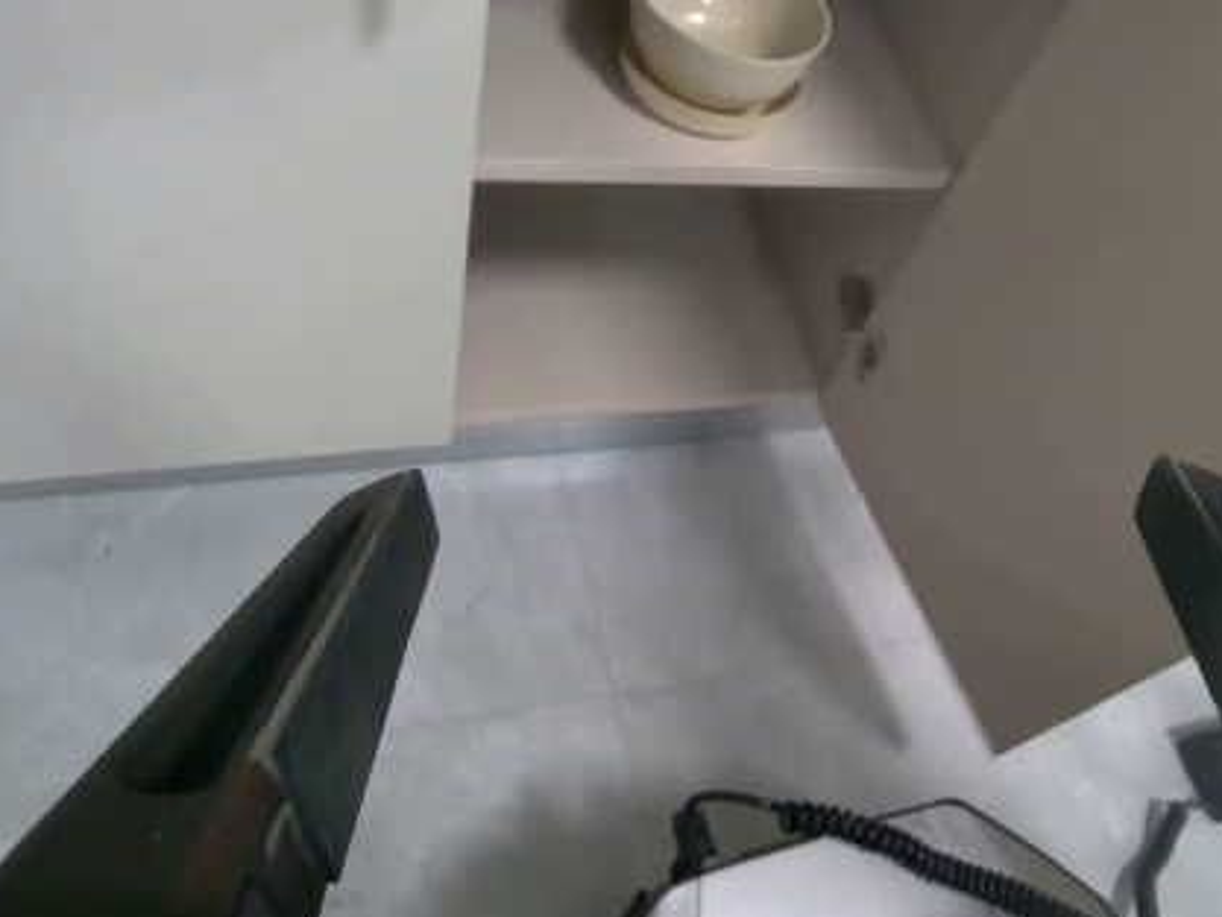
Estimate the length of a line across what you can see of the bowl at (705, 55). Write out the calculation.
Actual size ~ 12.9 cm
Opposite edges: (640, 55), (816, 55)
Size in the image = 816 - 640 = 176 px
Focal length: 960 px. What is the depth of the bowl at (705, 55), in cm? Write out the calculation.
Depth = focal length * actual size / size in the image = 960 * 12.9 / 176 = 70.4 cm
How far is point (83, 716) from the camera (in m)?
0.772
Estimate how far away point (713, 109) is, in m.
0.686
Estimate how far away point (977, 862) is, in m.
0.662
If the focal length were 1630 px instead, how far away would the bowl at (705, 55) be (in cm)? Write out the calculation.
Depth = focal length * actual size / size in the image = 1630 * 12.9 / 176 = 119.5 cm
